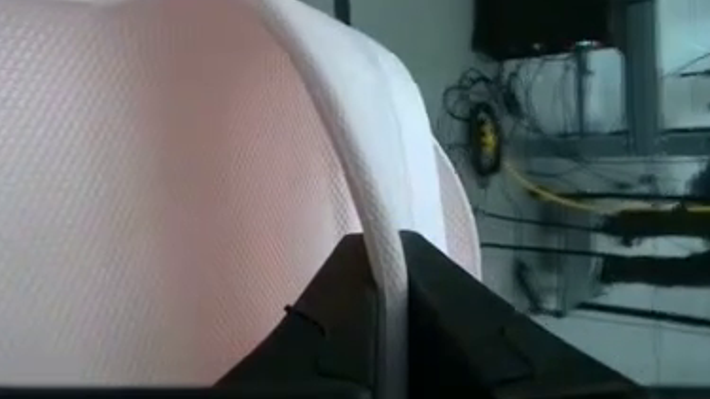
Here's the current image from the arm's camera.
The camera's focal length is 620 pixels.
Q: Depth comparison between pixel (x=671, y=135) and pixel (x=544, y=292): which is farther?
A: pixel (x=544, y=292)
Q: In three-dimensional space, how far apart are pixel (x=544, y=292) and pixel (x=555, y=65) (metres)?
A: ~0.94 m
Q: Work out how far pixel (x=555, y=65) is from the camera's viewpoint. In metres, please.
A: ~2.44 m
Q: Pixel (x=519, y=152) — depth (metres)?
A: ~2.47 m
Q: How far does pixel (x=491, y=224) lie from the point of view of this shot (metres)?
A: ~2.29 m
